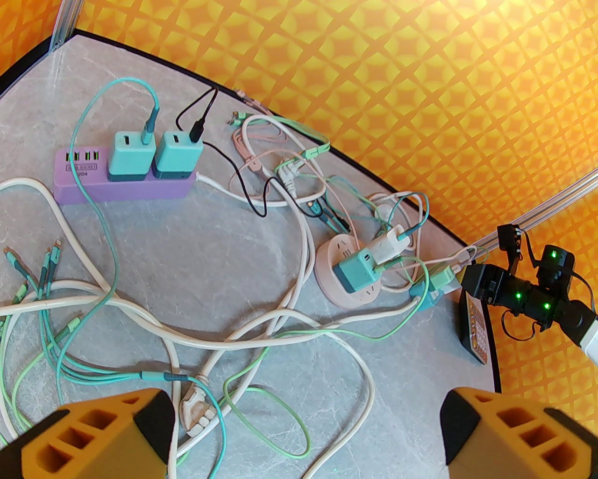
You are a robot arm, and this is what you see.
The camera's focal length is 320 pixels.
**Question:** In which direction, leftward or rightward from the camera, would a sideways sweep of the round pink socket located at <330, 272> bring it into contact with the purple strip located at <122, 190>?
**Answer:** leftward

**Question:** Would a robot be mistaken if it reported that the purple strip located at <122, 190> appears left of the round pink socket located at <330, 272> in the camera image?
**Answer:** no

